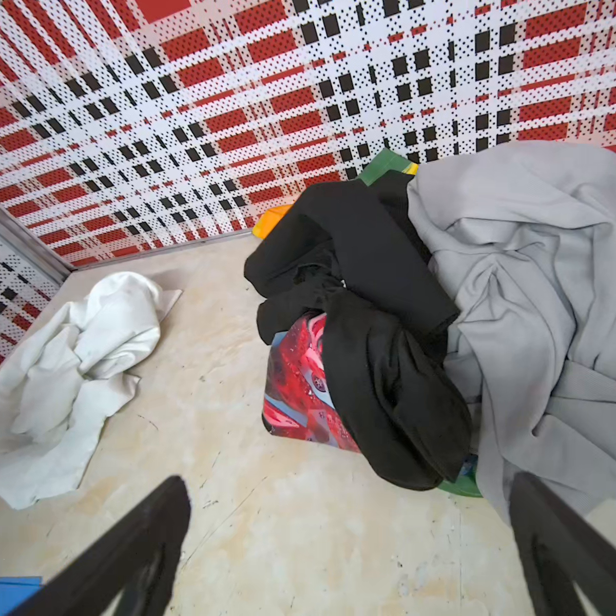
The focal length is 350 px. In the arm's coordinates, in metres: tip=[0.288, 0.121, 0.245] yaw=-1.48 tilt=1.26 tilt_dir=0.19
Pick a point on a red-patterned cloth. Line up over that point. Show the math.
Red-patterned cloth: pixel (303, 385)
Where the gripper would land: (438, 601)
Gap right in the picture ~ -0.087 m
Gap up in the picture ~ 0.136 m
Picture right, in the arm's axes = (cos(yaw), sin(yaw)) = (cos(-1.48), sin(-1.48)) = (0.091, -0.996)
Picture up, in the arm's axes = (-sin(yaw), cos(yaw)) = (0.996, 0.091)
Move = gap right * picture right + gap up * picture up = -0.087 * (0.091, -0.996) + 0.136 * (0.996, 0.091) = (0.128, 0.099) m
New position = tip + move = (0.288, 0.121) + (0.128, 0.099) = (0.416, 0.220) m
Length of the move = sqrt(0.128**2 + 0.099**2) = 0.162 m
Lined up already (within 0.02 m)? 0.162 >= 0.02, so no
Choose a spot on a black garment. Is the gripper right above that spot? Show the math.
Black garment: pixel (361, 300)
Where the gripper would land: (438, 601)
Gap right in the picture ~ -0.019 m
Gap up in the picture ~ 0.174 m
Picture right, in the arm's axes = (cos(yaw), sin(yaw)) = (cos(-1.48), sin(-1.48)) = (0.091, -0.996)
Picture up, in the arm's axes = (-sin(yaw), cos(yaw)) = (0.996, 0.091)
Move = gap right * picture right + gap up * picture up = -0.019 * (0.091, -0.996) + 0.174 * (0.996, 0.091) = (0.172, 0.035) m
New position = tip + move = (0.288, 0.121) + (0.172, 0.035) = (0.460, 0.156) m
Length of the move = sqrt(0.172**2 + 0.035**2) = 0.176 m
Lined up (within 0.02 m)? 0.176 >= 0.02, so no
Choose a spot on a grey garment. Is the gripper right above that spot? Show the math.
Grey garment: pixel (547, 300)
Where the gripper would land: (438, 601)
Gap right in the picture ~ 0.118 m
Gap up in the picture ~ 0.147 m
Picture right, in the arm's axes = (cos(yaw), sin(yaw)) = (cos(-1.48), sin(-1.48)) = (0.091, -0.996)
Picture up, in the arm's axes = (-sin(yaw), cos(yaw)) = (0.996, 0.091)
Move = gap right * picture right + gap up * picture up = 0.118 * (0.091, -0.996) + 0.147 * (0.996, 0.091) = (0.157, -0.104) m
New position = tip + move = (0.288, 0.121) + (0.157, -0.104) = (0.445, 0.017) m
Length of the move = sqrt(0.157**2 + (-0.104)**2) = 0.188 m
Lined up (within 0.02 m)? 0.188 >= 0.02, so no
